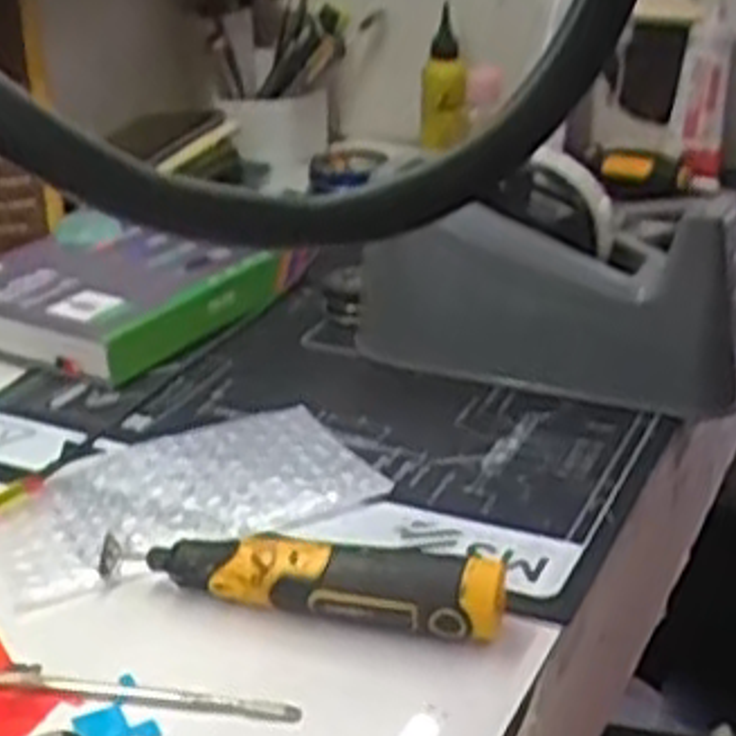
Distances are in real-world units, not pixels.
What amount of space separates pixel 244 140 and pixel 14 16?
0.339 meters

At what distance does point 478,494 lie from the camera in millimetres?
601

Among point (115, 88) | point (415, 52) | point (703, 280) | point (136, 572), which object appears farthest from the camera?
point (115, 88)

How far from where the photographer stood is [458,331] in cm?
81.4

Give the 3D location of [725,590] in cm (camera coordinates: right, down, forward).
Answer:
(31.7, 19.8, 116.5)

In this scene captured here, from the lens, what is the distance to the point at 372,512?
1.921 feet

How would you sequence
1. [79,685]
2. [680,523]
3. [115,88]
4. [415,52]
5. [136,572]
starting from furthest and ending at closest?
[115,88] → [415,52] → [680,523] → [136,572] → [79,685]

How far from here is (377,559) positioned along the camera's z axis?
0.508 metres

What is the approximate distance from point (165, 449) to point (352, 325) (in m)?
0.204

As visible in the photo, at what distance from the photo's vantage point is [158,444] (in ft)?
2.070

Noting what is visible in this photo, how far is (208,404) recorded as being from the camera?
2.269 feet

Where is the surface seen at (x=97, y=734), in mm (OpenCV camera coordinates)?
(-96, 131, 452)

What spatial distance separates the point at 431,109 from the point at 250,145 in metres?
0.165

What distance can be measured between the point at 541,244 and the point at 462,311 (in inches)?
3.63

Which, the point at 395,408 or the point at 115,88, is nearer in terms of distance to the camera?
the point at 395,408

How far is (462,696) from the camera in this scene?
0.472 metres

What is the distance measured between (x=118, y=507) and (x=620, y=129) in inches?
29.04

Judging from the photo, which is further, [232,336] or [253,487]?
[232,336]

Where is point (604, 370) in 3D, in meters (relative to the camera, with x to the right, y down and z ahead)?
(0.137, 0.002, 0.766)

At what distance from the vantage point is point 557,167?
29.52 inches

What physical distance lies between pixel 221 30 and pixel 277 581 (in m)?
0.756

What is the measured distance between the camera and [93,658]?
1.614ft

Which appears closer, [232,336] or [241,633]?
[241,633]
